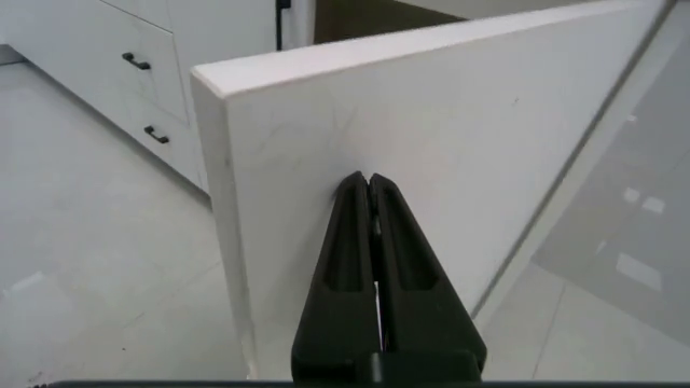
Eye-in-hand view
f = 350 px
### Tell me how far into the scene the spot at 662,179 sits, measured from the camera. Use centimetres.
82.8 centimeters.

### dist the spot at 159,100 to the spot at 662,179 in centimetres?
135.3 centimeters.

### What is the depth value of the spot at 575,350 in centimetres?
86.4 centimeters.

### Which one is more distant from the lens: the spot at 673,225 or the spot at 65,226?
The spot at 65,226.

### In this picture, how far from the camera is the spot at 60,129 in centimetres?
139.8 centimeters.

